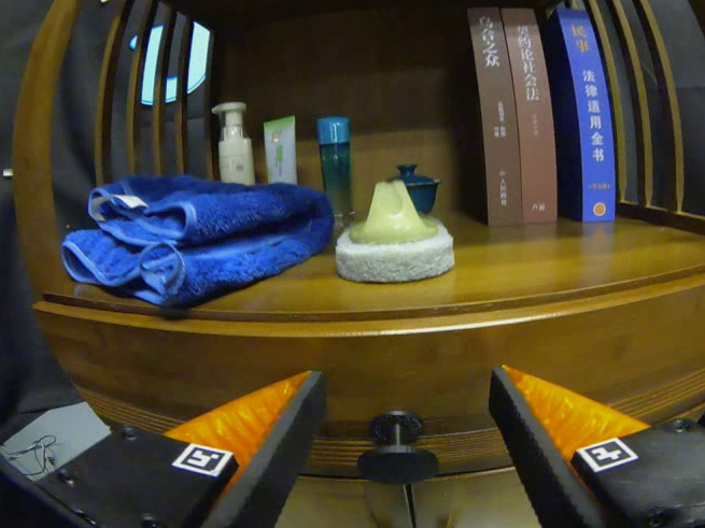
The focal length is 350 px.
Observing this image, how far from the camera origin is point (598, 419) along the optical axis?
80 millimetres

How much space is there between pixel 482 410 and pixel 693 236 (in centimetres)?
23.9

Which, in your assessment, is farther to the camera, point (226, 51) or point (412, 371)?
point (226, 51)

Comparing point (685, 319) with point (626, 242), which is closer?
point (685, 319)

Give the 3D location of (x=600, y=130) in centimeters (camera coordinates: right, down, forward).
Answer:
(23.6, -14.6, 25.5)

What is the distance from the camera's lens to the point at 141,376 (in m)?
0.172

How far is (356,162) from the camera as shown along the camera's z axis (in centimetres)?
47.8

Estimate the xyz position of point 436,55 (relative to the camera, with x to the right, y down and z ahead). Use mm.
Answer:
(109, -339, 406)

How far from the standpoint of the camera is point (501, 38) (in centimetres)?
25.3

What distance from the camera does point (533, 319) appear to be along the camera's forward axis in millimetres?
134

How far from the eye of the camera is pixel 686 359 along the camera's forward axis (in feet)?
0.427

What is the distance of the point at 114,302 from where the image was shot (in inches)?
7.09

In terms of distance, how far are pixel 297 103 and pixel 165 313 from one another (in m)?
0.411

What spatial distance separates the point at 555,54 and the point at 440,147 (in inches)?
8.79

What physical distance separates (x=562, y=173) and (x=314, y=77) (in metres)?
0.370

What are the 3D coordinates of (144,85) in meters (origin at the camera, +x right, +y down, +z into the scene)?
(-0.256, -0.225, 0.307)

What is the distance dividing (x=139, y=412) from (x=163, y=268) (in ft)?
0.400

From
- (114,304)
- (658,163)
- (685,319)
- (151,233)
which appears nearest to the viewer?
(685,319)

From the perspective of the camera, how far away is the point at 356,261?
0.198m

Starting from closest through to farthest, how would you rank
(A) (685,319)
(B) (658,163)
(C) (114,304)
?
(A) (685,319)
(C) (114,304)
(B) (658,163)

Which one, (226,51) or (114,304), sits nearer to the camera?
(114,304)

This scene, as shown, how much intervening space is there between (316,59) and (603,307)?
19.83 inches

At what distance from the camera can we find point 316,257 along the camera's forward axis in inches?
10.42
